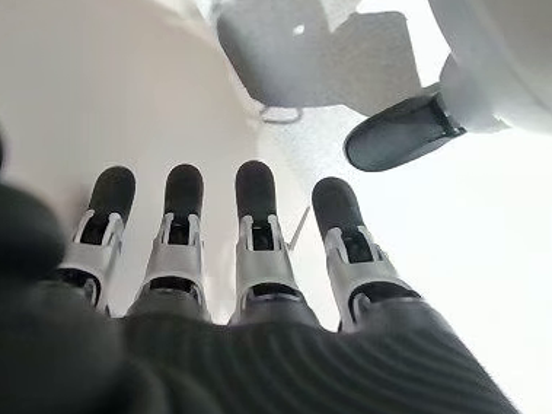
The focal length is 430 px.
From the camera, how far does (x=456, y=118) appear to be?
43.9cm

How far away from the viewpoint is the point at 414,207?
552mm

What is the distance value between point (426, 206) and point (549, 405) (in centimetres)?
26.1

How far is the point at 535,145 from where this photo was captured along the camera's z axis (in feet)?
1.711

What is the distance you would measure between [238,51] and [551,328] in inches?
18.63

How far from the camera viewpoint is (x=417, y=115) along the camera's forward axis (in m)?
0.479

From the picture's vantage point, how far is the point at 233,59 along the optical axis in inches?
21.47

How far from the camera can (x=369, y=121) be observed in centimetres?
51.1

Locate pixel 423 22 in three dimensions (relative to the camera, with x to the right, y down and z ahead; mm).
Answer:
(158, -205, 517)

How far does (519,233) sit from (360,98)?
0.737 feet

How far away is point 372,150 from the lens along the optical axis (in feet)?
1.649

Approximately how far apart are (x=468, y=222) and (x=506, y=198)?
0.144ft

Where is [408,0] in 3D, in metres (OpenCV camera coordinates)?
(0.144, -0.231, 0.517)

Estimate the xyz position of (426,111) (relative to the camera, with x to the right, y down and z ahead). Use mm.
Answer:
(146, -97, 474)

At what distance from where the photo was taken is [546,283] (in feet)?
1.795

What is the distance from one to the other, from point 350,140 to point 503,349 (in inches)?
11.57

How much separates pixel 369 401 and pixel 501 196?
1.733 ft

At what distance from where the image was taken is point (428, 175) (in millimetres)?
543
